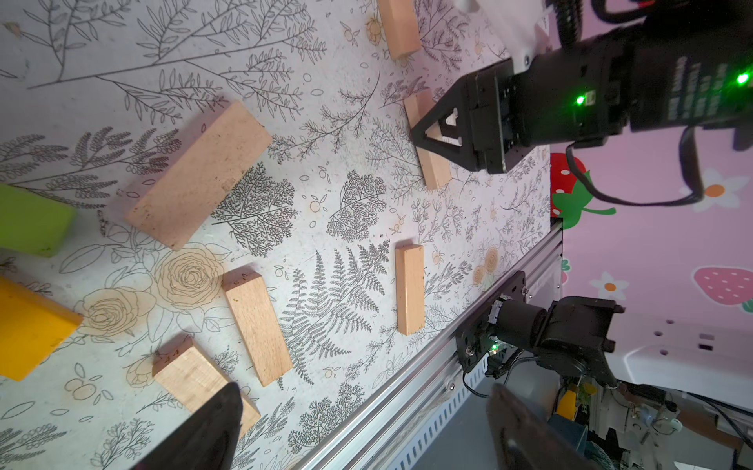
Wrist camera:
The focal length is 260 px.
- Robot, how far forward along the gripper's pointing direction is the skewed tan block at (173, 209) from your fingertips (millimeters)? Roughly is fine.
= 78
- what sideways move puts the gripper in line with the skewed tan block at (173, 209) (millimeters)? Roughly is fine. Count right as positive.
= -108
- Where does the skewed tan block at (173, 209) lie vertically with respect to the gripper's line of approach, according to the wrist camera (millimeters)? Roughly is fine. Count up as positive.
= +38
